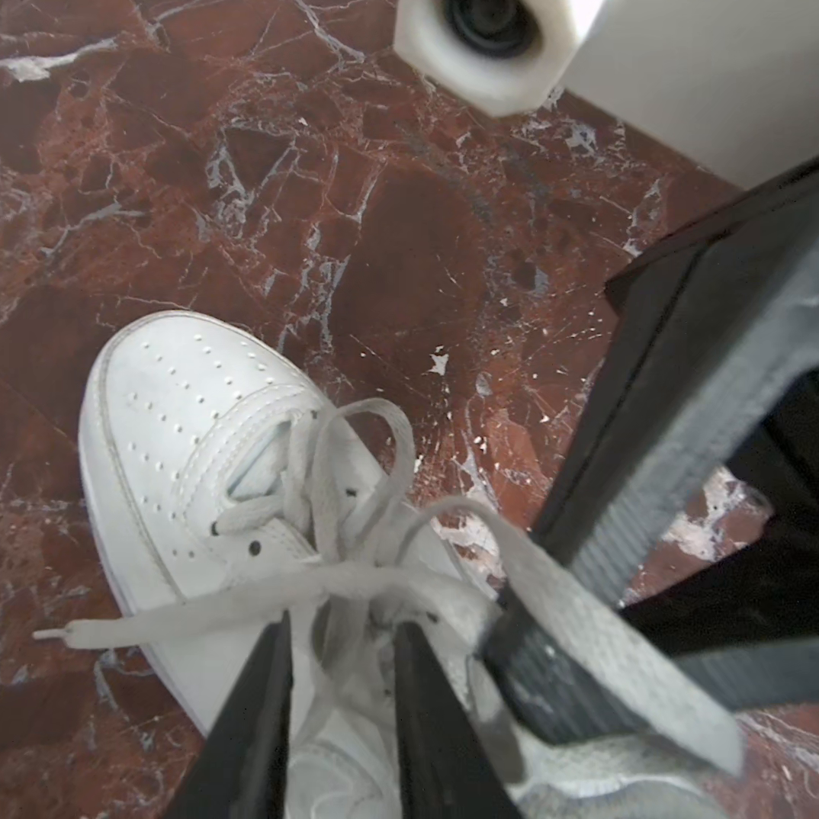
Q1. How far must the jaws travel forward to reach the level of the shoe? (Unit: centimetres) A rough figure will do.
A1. Roughly 5 cm.

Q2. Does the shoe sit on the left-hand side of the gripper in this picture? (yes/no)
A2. Yes.

